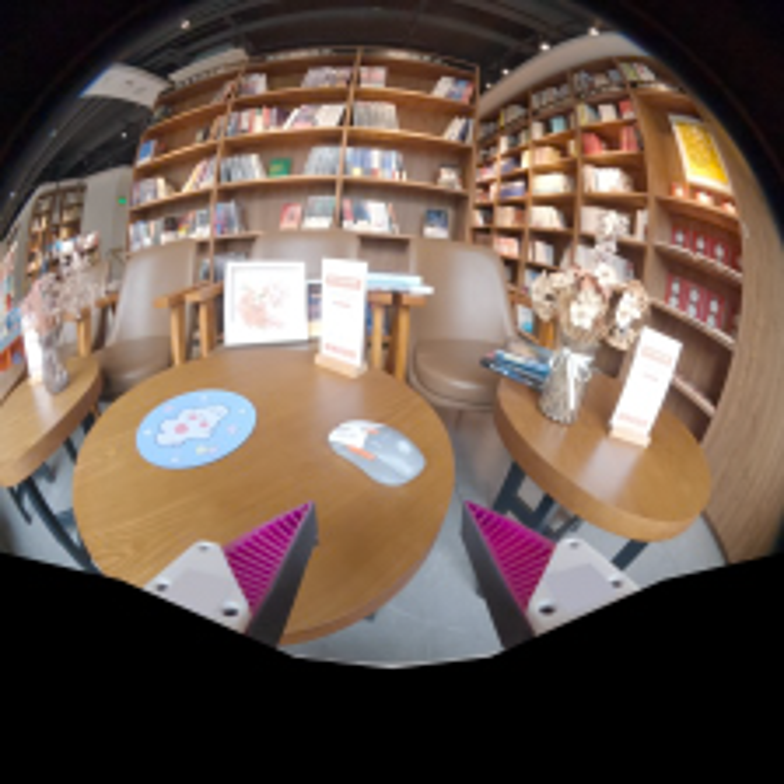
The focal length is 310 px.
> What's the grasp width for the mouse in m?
0.063 m
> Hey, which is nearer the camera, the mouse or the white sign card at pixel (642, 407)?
the mouse
